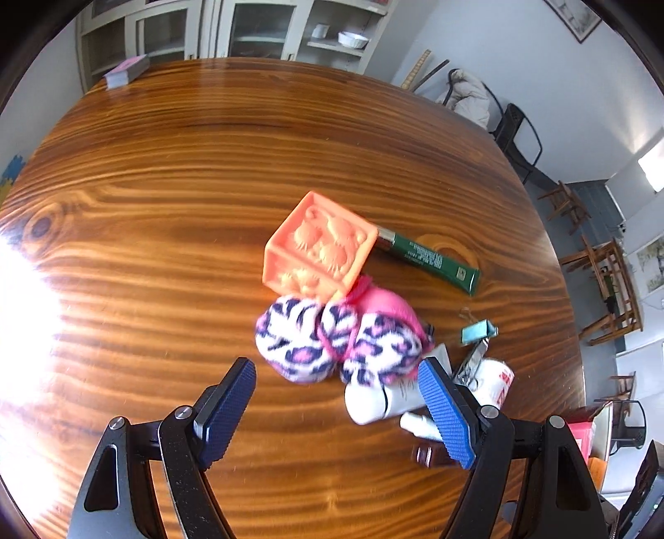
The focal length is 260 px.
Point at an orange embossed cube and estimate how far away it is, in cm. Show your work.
Location: (320, 249)
Opposite edges: (275, 230), (357, 277)
Size in the image = √((357 − 275)² + (277 − 230)²) = 95 px
Physical size ≈ 5.3 cm
Distance = focal length × physical size ÷ size in the image = 260 × 5.3 ÷ 95 = 14.5 cm
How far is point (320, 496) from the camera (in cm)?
13.4
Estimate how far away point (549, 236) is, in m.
1.93
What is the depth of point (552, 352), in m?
0.26
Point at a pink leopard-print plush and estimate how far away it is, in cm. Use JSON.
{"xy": [332, 344], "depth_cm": 12.7}
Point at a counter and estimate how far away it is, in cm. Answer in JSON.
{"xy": [166, 187], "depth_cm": 18.1}
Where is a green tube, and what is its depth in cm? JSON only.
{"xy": [432, 261], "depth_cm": 21.3}
